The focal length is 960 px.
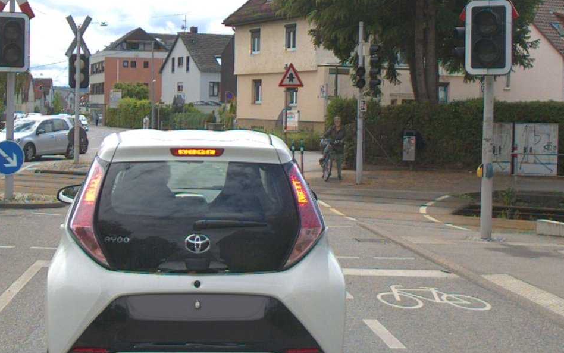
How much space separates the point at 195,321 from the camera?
4828 mm

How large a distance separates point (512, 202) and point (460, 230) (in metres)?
7.79

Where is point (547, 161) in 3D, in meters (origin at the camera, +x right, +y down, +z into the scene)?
(7.19, -0.43, 26.93)

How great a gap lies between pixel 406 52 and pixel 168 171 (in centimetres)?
2784

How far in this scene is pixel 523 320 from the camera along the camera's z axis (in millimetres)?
8091

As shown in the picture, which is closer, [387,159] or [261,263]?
[261,263]

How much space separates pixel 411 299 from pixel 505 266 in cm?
256

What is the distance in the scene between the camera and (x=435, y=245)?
13.0 m

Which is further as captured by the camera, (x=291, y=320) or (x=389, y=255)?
(x=389, y=255)

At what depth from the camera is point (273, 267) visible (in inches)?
196

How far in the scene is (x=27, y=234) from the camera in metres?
12.9

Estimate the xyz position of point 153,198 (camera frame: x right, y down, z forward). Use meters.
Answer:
(-0.69, 0.11, 5.12)

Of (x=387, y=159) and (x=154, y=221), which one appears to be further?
(x=387, y=159)

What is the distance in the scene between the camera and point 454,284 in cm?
990

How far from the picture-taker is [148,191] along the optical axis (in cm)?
510

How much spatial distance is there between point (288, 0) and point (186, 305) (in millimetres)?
22861

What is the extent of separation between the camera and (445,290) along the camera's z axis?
9.41 m

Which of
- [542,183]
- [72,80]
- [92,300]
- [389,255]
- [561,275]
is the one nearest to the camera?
[92,300]

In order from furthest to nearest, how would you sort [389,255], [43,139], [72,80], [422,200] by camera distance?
1. [43,139]
2. [72,80]
3. [422,200]
4. [389,255]

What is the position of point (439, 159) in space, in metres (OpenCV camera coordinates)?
(4.53, -0.47, 28.35)

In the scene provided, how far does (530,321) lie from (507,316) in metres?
0.21

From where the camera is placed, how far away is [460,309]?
8.45 meters

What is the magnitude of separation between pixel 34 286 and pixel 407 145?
20.3 meters
